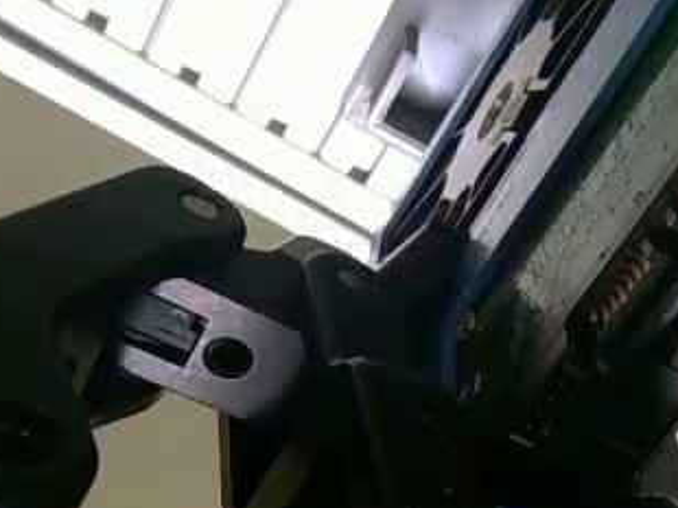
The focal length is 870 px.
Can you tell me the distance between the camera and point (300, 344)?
111 millimetres

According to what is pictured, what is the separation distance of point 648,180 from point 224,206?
5.5 cm

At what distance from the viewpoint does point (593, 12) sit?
0.14 meters

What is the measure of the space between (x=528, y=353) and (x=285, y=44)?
278 millimetres

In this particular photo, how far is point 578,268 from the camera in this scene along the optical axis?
0.349 feet

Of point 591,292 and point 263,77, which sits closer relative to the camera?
point 591,292

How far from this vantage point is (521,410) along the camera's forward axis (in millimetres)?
104

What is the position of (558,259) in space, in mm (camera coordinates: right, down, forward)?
(29, 1, 113)

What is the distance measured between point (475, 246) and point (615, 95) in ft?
0.11

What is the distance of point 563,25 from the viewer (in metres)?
0.16

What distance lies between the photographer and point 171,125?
38.9 cm

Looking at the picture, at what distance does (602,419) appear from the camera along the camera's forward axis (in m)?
0.10

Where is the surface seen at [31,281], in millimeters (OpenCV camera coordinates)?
(-30, 3, 90)

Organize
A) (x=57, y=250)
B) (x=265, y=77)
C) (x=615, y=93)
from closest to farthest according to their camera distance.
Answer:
(x=57, y=250) < (x=615, y=93) < (x=265, y=77)

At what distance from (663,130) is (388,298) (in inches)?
1.80

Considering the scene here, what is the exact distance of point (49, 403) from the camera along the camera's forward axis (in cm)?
7.6

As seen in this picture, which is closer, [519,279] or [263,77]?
[519,279]

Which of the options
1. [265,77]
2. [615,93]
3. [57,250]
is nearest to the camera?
[57,250]

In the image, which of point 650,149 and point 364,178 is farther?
point 364,178

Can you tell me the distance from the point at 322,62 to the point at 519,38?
0.19m

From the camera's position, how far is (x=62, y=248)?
0.10 meters

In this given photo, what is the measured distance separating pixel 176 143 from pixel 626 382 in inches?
12.27

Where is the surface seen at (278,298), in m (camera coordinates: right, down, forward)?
(-0.008, 0.006, 0.116)
